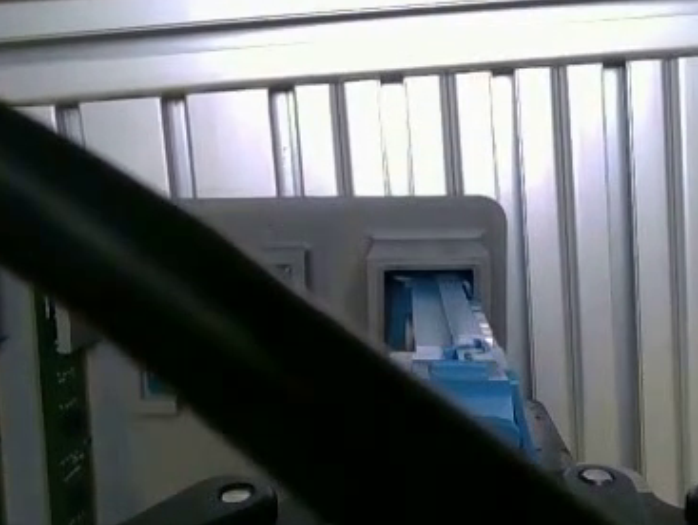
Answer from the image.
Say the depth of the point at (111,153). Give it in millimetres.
It's about 281mm away.
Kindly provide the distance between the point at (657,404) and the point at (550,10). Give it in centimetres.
Approximately 15.2cm.
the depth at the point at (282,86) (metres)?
Somewhere near 0.274m.
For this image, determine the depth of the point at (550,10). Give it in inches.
About 10.3in.
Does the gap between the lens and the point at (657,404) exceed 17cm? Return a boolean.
True
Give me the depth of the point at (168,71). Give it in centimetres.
That's 27.6cm.
